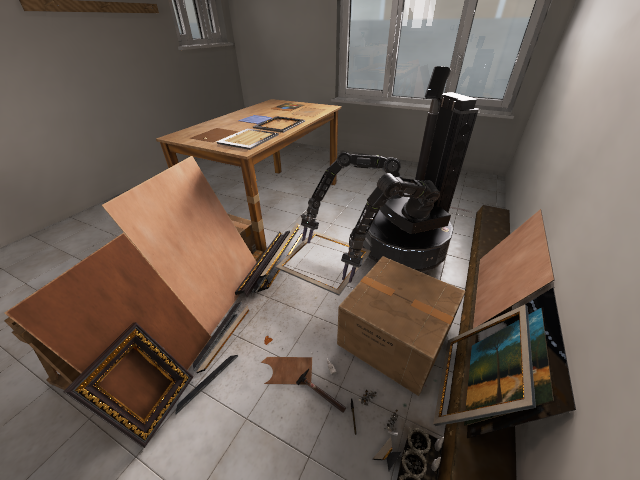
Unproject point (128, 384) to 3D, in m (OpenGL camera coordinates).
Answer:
(-0.771, -0.582, -1.168)

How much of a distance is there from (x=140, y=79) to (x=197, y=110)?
70.6cm

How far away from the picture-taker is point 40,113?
219.7cm

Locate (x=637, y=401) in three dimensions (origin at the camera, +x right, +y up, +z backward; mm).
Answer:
(648, -330, -592)

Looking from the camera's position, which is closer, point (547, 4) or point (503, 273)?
point (503, 273)

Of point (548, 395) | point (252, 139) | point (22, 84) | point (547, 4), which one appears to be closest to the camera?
point (548, 395)

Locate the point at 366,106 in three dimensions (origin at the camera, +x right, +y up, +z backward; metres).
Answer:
(0.535, 1.536, -3.338)

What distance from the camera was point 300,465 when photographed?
109.4 centimetres

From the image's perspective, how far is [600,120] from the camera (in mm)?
1156

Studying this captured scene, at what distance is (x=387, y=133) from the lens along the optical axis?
3.396 m

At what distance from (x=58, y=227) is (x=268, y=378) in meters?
2.317

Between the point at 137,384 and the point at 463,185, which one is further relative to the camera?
the point at 463,185

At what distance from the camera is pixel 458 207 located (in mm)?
2586

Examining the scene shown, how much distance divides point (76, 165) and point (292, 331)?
7.972 feet

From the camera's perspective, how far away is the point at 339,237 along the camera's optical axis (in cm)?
224.7

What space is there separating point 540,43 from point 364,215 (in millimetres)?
2406

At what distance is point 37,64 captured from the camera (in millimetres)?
2113

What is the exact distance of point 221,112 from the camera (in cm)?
375.1

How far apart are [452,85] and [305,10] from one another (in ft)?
5.709

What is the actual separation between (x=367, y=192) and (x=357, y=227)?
4.448 ft

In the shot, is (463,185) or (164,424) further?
(463,185)

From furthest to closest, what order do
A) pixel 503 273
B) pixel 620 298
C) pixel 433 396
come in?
pixel 503 273
pixel 433 396
pixel 620 298

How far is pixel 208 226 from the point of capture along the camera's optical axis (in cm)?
164.2
